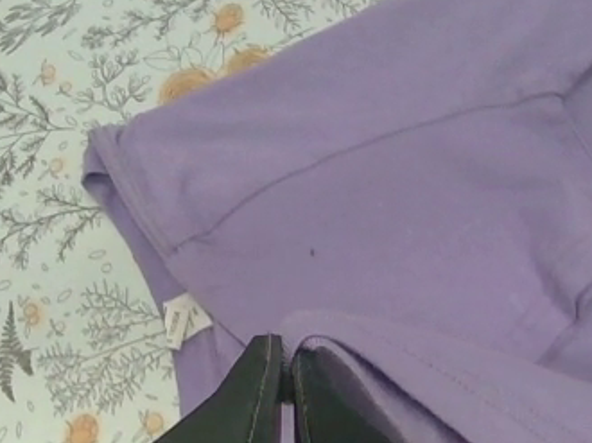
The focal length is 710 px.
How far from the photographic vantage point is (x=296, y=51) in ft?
1.37

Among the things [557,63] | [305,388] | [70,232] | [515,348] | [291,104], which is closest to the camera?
[305,388]

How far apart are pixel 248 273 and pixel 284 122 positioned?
89mm

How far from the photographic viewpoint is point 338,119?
15.71 inches

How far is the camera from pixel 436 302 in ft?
1.17

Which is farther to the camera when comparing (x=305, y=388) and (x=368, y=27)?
(x=368, y=27)

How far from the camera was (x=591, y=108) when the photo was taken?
14.51 inches

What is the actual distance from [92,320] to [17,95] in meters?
0.17

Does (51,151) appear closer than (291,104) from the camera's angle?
No

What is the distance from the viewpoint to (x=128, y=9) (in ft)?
1.55

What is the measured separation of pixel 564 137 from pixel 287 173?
0.15 m

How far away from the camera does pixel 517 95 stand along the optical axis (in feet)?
1.24

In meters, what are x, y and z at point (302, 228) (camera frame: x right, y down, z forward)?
(0.003, 0.004, 0.388)

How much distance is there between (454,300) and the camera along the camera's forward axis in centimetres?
35.6

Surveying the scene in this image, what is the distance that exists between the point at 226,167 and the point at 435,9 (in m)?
0.15

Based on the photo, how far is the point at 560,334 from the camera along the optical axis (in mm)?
338

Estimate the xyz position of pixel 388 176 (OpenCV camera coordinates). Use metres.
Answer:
(0.050, -0.024, 0.385)

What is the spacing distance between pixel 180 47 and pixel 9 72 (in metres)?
0.13

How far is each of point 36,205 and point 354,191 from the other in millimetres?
205

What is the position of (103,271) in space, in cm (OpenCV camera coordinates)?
(-11.5, 3.0, 41.9)

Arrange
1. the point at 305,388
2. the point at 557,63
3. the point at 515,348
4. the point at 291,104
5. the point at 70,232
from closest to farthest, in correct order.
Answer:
the point at 305,388 < the point at 515,348 < the point at 557,63 < the point at 291,104 < the point at 70,232

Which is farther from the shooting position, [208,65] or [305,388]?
[208,65]

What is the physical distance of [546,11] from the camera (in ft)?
1.28
